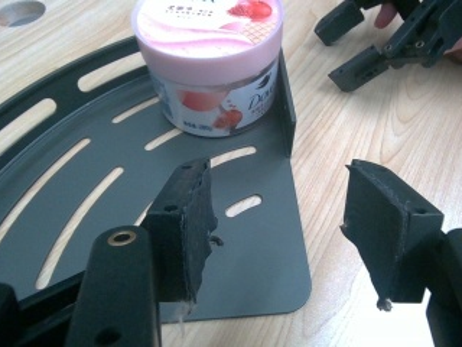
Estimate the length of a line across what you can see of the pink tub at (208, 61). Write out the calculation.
True size ≈ 8.4 cm
Edge pixels: (149, 68), (279, 68)
Size in the image = 279 - 149 = 130 px
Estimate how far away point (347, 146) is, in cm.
23.1
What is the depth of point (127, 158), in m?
0.223
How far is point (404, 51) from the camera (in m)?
0.216
